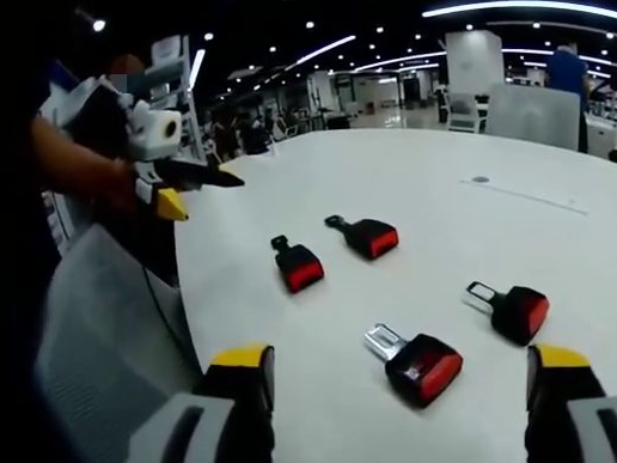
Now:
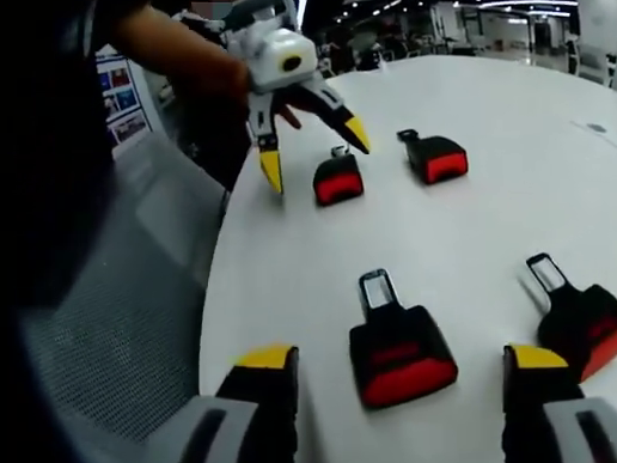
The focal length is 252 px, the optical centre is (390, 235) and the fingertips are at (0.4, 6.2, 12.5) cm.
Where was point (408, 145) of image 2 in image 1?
[342, 231]
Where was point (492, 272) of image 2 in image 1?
[443, 303]
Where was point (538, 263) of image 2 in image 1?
[474, 288]
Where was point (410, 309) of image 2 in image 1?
[414, 338]
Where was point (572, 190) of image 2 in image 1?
[476, 235]
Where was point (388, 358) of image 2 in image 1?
[421, 367]
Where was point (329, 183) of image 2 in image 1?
[297, 273]
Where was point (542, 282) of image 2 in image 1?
[481, 297]
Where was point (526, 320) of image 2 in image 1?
[479, 322]
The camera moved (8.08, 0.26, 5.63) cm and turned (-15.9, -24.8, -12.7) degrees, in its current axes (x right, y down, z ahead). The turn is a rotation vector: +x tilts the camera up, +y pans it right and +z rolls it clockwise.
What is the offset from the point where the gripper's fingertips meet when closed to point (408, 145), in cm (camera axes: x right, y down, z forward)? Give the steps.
Match in image 1: (342, 231)
Lens distortion: small
With the camera's turn undone = (342, 231) rotated by (15.9, 24.8, 12.7) degrees = (464, 159)
Parallax in x = 464 − 408 = 56 px
Pixels from centre = 464 − 390 = 74 px
Depth = (focal length × move right − pixels from centre × move ahead) / parallax = (252 × 8.08 − 74 × 5.63) / 56 = (2036.16 − 416.62) / 56 = 1619.54 / 56 = 28.9 cm
Right of the camera ≈ 2.2 cm
Down from the camera ≈ -10.9 cm
Offset = (right, down, depth) − fingertips = (2.2, -10.9, 28.9) − (0.4, 6.2, 12.5) = (1.8, -17.1, 16.4) cm
Between the fingers? no
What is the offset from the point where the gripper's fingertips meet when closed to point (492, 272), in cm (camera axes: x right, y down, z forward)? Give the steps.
Match in image 1: (443, 303)
Lens distortion: small
With the camera's turn undone = (443, 303) rotated by (15.9, 24.8, 12.7) degrees = (559, 262)
Parallax in x = 559 − 492 = 67 px
Pixels from centre = 559 − 390 = 169 px
Depth = (focal length × move right − pixels from centre × move ahead) / parallax = (252 × 8.08 − 169 × 5.63) / 67 = (2036.16 − 951.47) / 67 = 1084.69 / 67 = 16.2 cm
Right of the camera ≈ 7.0 cm
Down from the camera ≈ 2.5 cm
Offset = (right, down, depth) − fingertips = (7.0, 2.5, 16.2) − (0.4, 6.2, 12.5) = (6.6, -3.7, 3.7) cm
Between the fingers? no
